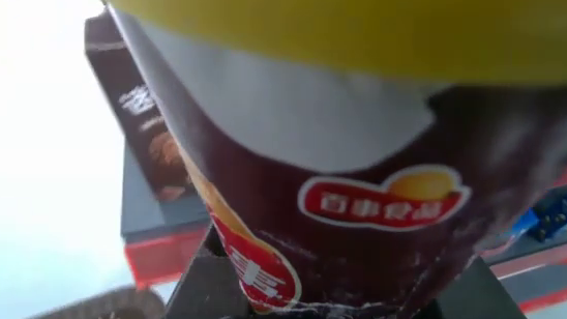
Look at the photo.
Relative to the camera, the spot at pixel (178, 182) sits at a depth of 0.220 metres.
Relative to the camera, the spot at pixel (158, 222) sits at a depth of 0.241 metres.
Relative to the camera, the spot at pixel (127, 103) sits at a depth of 0.163 metres.
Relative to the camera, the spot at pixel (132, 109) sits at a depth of 0.166 metres.
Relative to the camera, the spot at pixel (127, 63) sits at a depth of 0.151 metres.
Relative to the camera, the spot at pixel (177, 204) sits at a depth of 0.239 metres.
